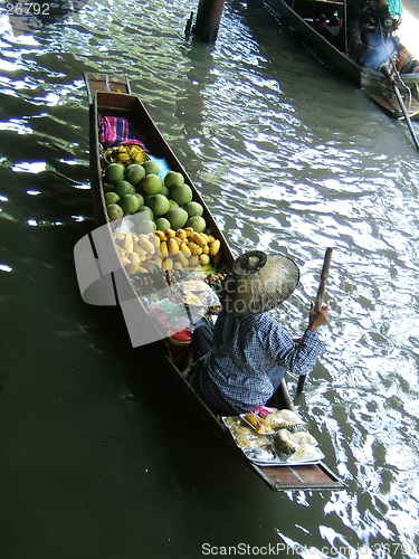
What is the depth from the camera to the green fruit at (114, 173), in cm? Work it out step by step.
Edge pixels: (114, 163), (114, 184)
Real span parallel to the image plane ≈ 20.1 cm
Span in pixels = 184 − 163 = 21 px
Focal length ≈ 500 px
Depth = focal length × real span ÷ span in pixels = 500 × 20.1 ÷ 21 = 478.6 cm
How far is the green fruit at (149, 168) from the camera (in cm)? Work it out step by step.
Edge pixels: (142, 167), (159, 167)
Real span parallel to the image plane ≈ 16.1 cm
Span in pixels = 159 − 142 = 17 px
Depth = focal length × real span ÷ span in pixels = 500 × 16.1 ÷ 17 = 473.5 cm
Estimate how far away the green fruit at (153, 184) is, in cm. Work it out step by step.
Edge pixels: (140, 184), (163, 184)
Real span parallel to the image plane ≈ 21.6 cm
Span in pixels = 163 − 140 = 23 px
Depth = focal length × real span ÷ span in pixels = 500 × 21.6 ÷ 23 = 469.6 cm
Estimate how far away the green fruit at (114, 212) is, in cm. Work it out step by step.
Edge pixels: (113, 203), (113, 221)
Real span parallel to the image plane ≈ 15.8 cm
Span in pixels = 221 − 203 = 18 px
Depth = focal length × real span ÷ span in pixels = 500 × 15.8 ÷ 18 = 438.9 cm
